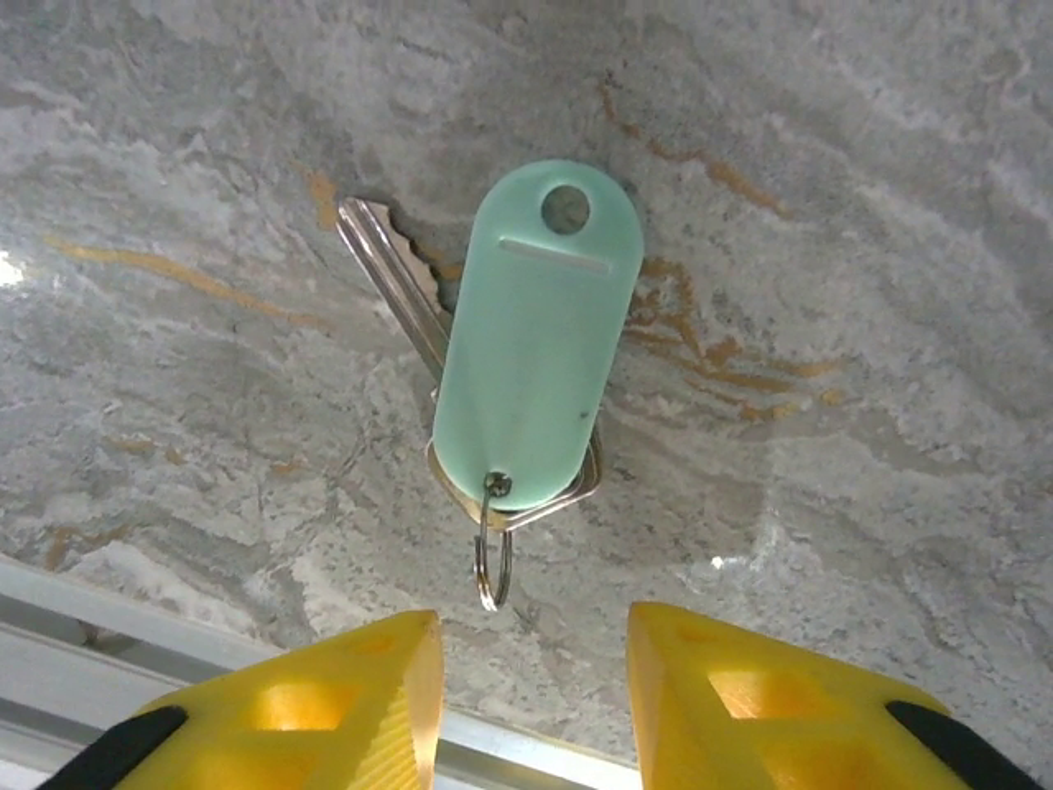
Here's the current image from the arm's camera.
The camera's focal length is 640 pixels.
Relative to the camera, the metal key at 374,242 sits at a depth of 9cm.
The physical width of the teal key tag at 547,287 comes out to 2cm.
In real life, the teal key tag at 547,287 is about 5cm long.
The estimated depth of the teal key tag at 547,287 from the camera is 8cm.
